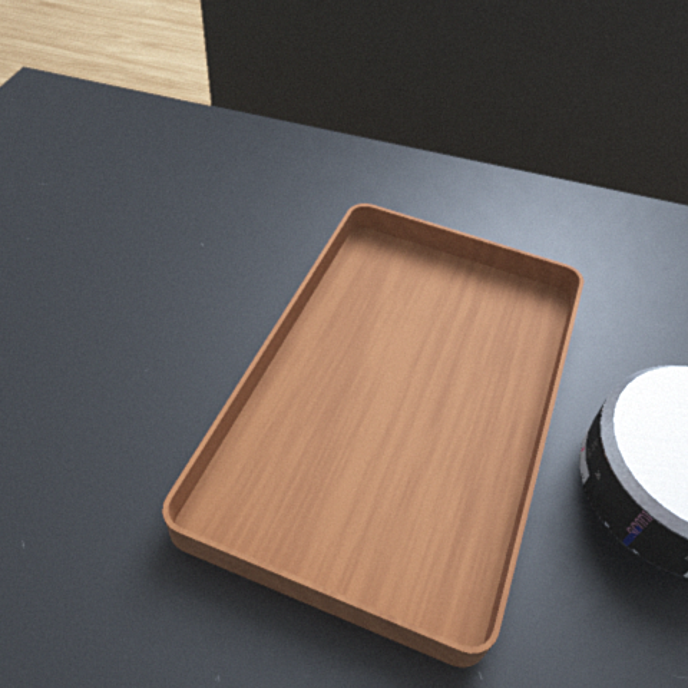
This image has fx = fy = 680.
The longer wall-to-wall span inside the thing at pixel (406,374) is 7.9 inches.
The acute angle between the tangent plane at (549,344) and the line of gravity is 89°.
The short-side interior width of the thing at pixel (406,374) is 4.9 inches.
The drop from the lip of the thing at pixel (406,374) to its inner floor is 0.6 inches.
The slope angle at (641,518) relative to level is 89°.
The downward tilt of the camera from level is 50°.
